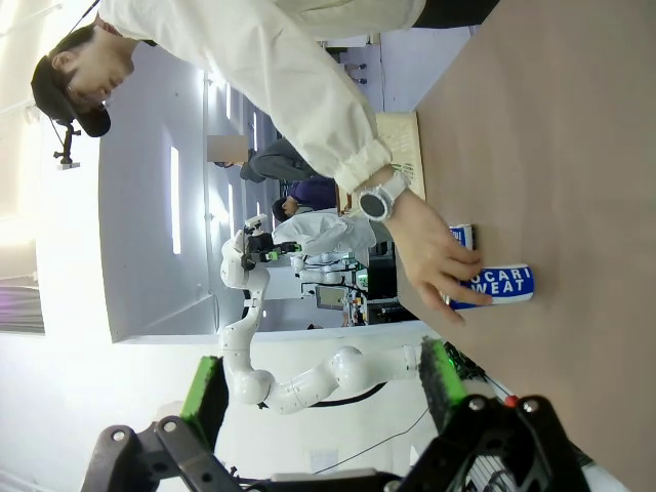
<question>Depth reading at pixel <109, 228>? I need it in m. Use a full sentence.</question>
<answer>Seen from the camera, pixel <109, 228> lies at a depth of 2.23 m.</answer>
<question>how far away is pixel <370, 76> from pixel <100, 188>
I need it in m. Use a full sentence.</question>
<answer>Pixel <370, 76> lies at a distance from pixel <100, 188> of about 4.70 m.</answer>
<question>How far off is pixel <370, 76> from whoever took this picture? I need it in m. Use a full sentence.</question>
<answer>The camera sees pixel <370, 76> at a depth of 5.47 m.</answer>
<question>For this image, is the camera closer to pixel <363, 391> or not, when compared with pixel <195, 351>? Return a boolean.</question>
<answer>true</answer>
